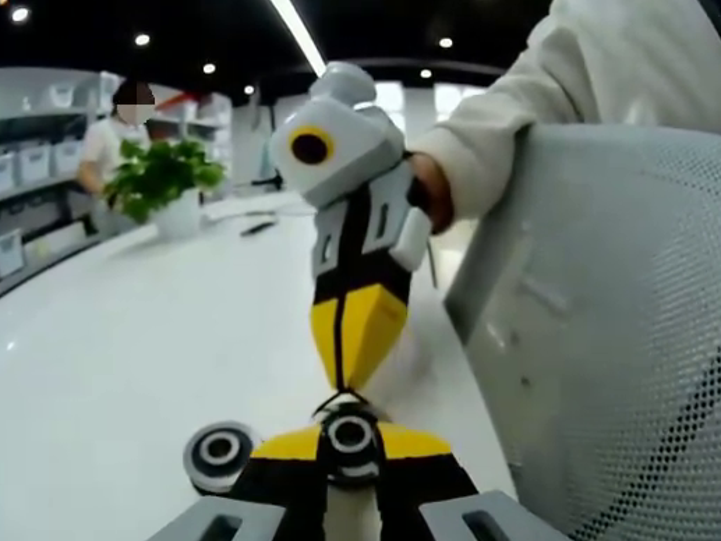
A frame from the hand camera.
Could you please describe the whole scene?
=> A gripper with yellow-and-black jaws is working at a long white table, while a person in a light sleeve holds a second, similar gripper whose tip meets the same small round part. Another round black-and-silver part lies on the table nearby, and a grey mesh chair is on the right. In the background, a person in a light top stands near a potted green plant, with shelves of bins behind them.
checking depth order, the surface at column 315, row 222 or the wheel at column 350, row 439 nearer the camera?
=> the wheel at column 350, row 439
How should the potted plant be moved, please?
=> Please hold it by its white pot and keep it upright, taking care not to crush the leaves.
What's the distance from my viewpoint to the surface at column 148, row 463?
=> around 105 mm
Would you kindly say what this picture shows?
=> It shows two yellow-tipped grippers meeting at a small round part over a white table in a room with shelves.
